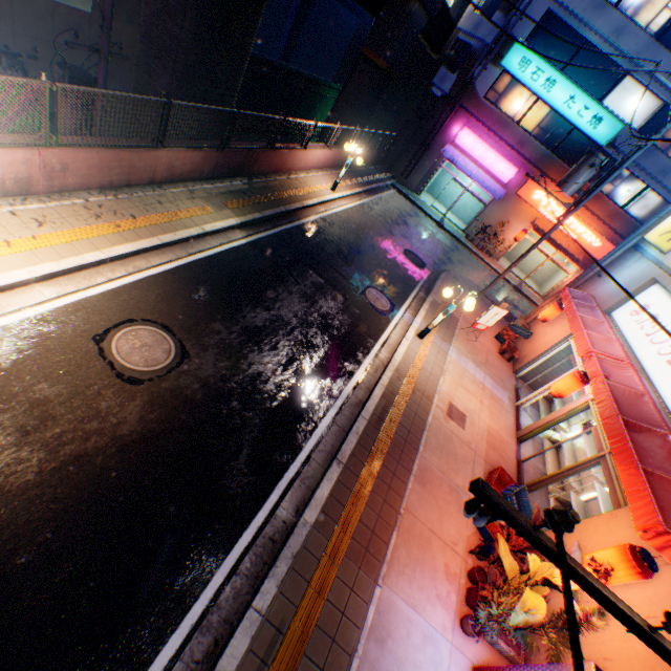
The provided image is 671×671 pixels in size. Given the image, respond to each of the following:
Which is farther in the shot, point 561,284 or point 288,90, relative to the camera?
point 288,90

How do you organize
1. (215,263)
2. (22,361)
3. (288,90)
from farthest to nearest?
(288,90)
(215,263)
(22,361)

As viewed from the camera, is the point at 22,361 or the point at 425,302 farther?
the point at 425,302

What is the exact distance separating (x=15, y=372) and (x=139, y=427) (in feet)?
6.27

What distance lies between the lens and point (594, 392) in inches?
296

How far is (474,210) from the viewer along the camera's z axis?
26688 millimetres

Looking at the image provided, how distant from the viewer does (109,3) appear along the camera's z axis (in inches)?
295

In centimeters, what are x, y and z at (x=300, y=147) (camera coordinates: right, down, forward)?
(-152, -814, 1452)

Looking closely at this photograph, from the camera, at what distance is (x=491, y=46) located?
19.4 metres

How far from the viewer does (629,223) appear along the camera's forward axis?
2055 centimetres

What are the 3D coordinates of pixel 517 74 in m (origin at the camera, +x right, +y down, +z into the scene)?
(10.67, -15.28, 19.67)

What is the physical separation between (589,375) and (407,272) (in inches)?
343

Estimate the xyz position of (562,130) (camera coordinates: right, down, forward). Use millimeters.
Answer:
(13848, -12505, 20469)

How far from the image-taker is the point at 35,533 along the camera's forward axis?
4.07 meters

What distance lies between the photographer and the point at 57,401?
16.6 feet

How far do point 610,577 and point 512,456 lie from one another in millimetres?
5002

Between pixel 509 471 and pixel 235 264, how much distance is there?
9.57m

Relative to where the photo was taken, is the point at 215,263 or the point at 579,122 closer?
the point at 215,263

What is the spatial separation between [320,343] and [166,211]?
5355 millimetres

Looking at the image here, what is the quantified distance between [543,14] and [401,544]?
26536mm

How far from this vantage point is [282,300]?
9352 millimetres

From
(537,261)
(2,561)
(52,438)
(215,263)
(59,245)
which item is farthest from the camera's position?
(537,261)

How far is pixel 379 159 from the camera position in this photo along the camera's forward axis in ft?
80.8
